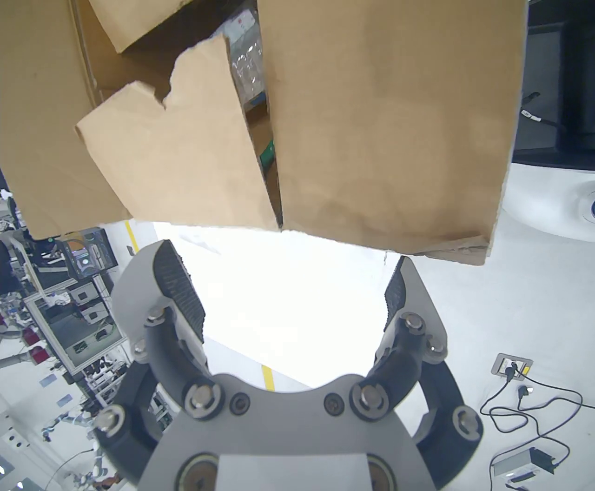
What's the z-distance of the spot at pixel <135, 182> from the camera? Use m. 0.236 m
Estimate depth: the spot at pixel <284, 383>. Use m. 1.653 m
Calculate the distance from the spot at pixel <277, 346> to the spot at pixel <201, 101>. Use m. 0.491 m
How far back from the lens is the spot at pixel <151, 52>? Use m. 0.272 m
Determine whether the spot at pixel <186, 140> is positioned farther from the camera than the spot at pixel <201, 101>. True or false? true
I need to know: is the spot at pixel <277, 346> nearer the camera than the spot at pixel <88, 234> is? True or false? true
